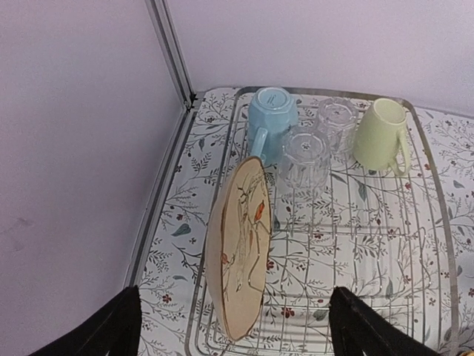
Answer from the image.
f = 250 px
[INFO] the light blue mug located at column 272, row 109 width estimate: 6 cm
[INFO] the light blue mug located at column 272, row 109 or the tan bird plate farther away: the light blue mug
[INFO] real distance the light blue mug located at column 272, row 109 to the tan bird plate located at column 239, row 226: 16 cm
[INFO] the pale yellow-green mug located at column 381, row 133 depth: 33 cm
